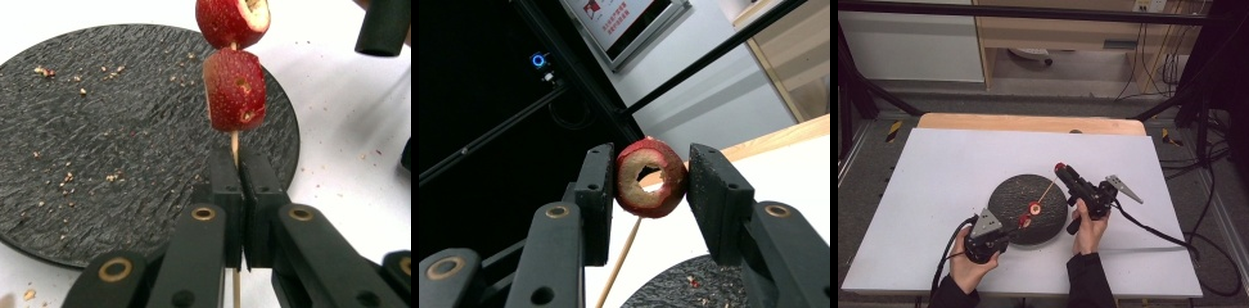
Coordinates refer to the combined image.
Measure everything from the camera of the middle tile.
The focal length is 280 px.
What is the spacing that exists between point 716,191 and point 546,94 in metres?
1.635

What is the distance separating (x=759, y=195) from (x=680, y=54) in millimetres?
1445

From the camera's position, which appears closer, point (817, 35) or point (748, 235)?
point (748, 235)

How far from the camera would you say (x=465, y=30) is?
139.0cm

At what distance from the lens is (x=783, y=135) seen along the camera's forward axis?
1.364ft

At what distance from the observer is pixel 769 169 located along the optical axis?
344 millimetres

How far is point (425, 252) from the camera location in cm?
111.9

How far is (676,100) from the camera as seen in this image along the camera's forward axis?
1.823m

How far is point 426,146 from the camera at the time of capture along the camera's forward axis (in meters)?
1.186

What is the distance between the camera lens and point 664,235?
0.382 m

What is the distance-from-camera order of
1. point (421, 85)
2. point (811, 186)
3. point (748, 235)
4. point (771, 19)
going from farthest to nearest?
point (421, 85) → point (771, 19) → point (811, 186) → point (748, 235)

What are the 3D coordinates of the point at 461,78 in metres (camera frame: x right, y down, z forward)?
(-0.776, -0.359, 1.338)

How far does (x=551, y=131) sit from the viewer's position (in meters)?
1.572

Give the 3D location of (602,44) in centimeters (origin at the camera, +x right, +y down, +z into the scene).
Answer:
(-14.6, -72.2, 183.1)

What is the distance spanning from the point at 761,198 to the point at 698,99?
151.1 centimetres

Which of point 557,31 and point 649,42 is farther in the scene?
point 649,42

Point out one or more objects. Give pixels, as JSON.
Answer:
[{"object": "cored red fruit ring", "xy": [649, 177]}]

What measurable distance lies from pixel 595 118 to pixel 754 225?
1705 millimetres
